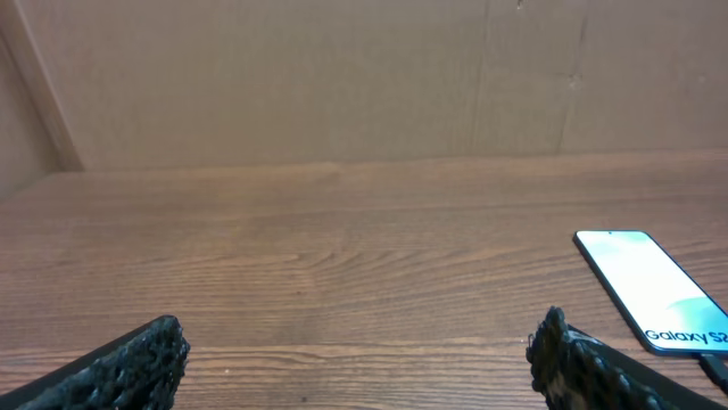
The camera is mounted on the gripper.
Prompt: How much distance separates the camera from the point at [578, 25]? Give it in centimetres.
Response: ~52.7 cm

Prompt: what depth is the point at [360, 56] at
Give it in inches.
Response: ~21.6 in

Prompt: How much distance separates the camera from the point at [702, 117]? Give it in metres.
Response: ~0.589 m

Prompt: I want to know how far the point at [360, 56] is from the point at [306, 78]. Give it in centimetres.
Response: ~8.8 cm

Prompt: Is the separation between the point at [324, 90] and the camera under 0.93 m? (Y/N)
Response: Y

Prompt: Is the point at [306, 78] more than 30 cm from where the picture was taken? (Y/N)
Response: Y

